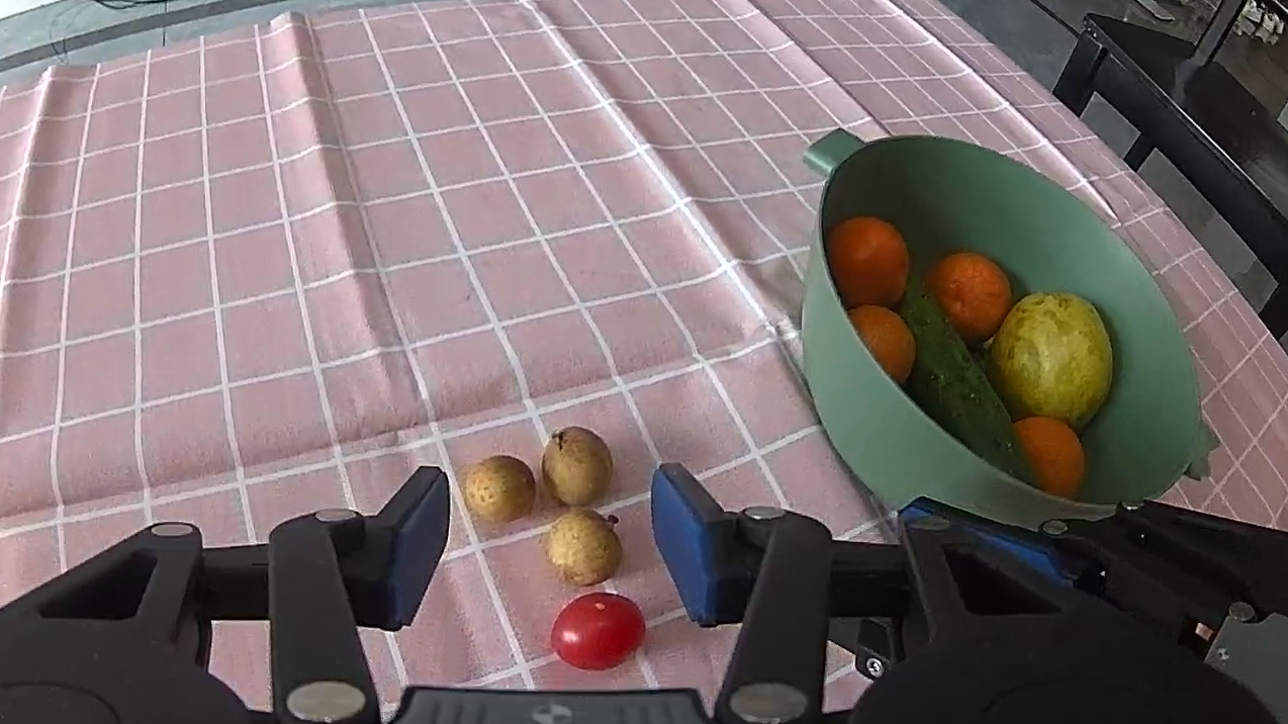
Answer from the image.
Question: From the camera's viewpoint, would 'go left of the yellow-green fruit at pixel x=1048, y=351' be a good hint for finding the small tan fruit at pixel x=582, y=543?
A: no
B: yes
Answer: B

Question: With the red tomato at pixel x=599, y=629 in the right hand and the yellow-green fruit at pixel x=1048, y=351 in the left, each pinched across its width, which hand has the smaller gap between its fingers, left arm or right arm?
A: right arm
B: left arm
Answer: A

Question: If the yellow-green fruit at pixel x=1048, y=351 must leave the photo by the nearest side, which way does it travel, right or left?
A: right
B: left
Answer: A

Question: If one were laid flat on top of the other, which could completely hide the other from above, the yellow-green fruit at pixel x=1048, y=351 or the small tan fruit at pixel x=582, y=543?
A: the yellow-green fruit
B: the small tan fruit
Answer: A

